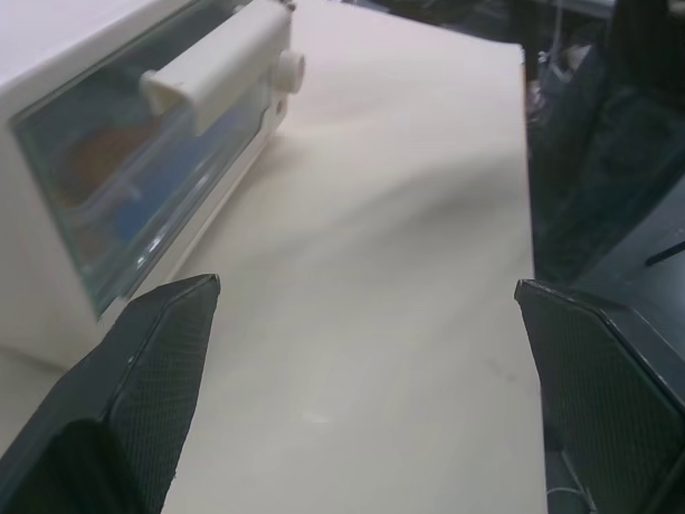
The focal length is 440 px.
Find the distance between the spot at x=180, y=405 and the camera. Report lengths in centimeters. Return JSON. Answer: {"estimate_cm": 7.7}
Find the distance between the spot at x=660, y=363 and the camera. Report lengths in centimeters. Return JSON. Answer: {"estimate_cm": 6.3}
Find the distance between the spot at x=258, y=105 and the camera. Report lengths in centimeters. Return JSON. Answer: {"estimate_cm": 34.5}
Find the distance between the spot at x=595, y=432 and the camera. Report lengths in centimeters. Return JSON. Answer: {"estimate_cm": 7.0}
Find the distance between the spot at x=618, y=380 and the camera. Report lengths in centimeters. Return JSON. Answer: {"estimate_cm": 6.7}
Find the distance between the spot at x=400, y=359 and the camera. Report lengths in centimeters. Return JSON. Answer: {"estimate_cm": 29.1}
